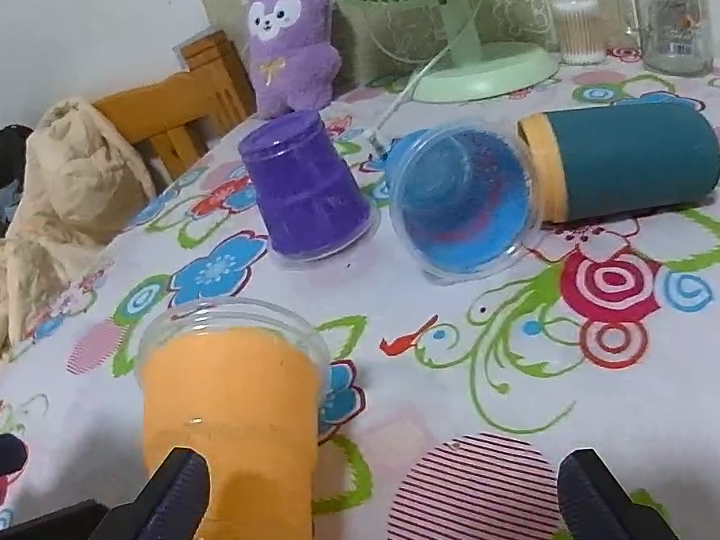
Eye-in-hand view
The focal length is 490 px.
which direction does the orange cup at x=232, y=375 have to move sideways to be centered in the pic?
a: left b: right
b
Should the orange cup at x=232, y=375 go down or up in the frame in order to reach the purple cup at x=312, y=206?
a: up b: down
a
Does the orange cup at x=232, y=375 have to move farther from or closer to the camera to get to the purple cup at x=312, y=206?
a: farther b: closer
a
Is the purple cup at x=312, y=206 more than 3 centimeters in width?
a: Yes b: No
a
